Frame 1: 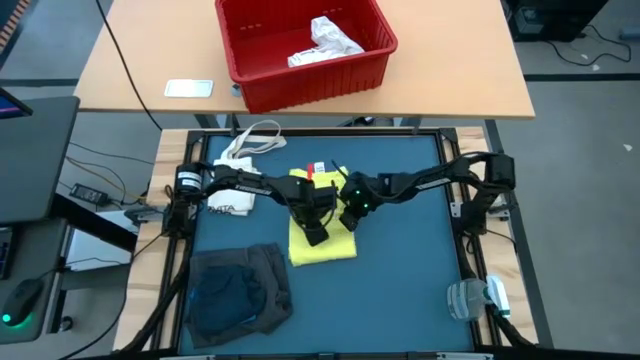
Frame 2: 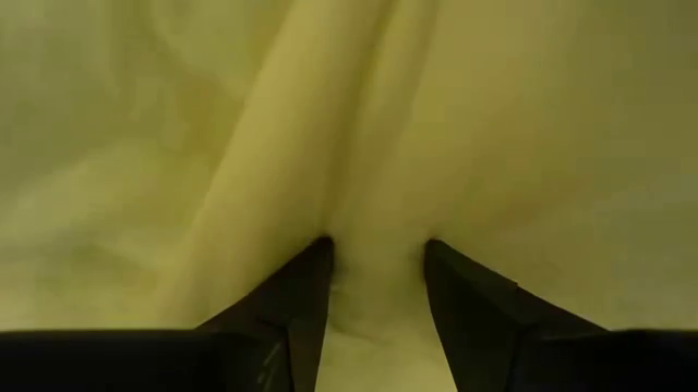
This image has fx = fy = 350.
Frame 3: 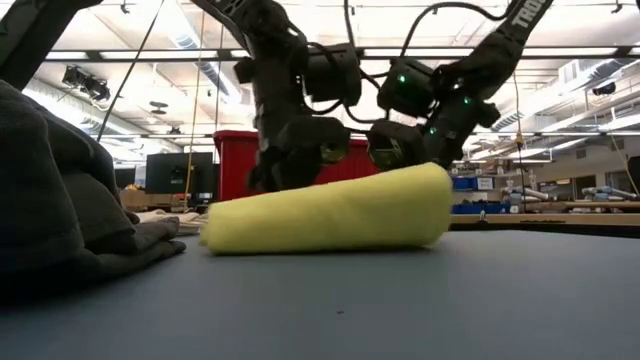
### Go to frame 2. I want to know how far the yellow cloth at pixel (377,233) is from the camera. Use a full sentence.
The yellow cloth at pixel (377,233) sits 11.2 cm from the camera.

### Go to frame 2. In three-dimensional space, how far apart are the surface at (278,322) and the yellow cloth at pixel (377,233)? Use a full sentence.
The straight-line distance between the surface at (278,322) and the yellow cloth at pixel (377,233) is 5.6 cm.

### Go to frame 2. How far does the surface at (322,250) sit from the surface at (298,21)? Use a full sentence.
Measured point to point, the surface at (298,21) and the surface at (322,250) are 6.1 cm apart.

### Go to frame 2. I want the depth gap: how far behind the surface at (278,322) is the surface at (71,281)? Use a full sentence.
The additional distance from the camera to the surface at (71,281), beyond the surface at (278,322), is 4.9 cm.

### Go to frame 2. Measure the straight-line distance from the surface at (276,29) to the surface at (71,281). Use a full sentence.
The straight-line distance between the surface at (276,29) and the surface at (71,281) is 9.9 cm.

